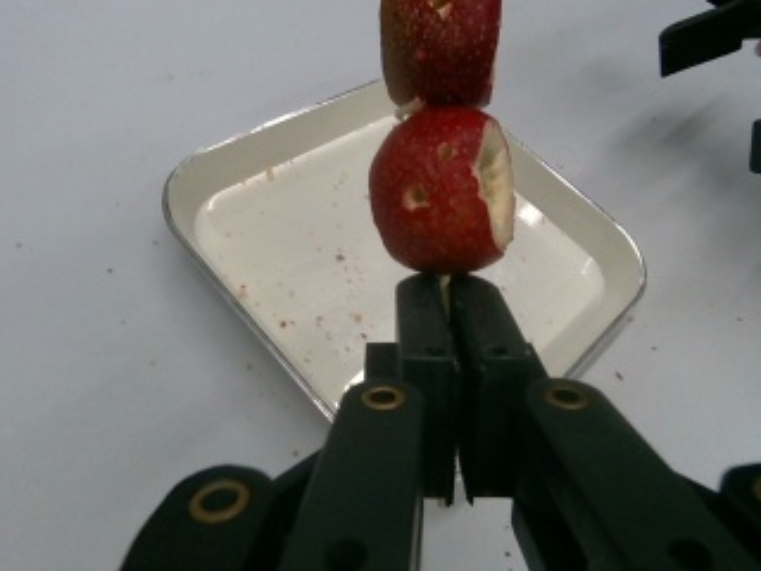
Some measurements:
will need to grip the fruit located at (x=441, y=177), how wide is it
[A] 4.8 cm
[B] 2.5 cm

[B]

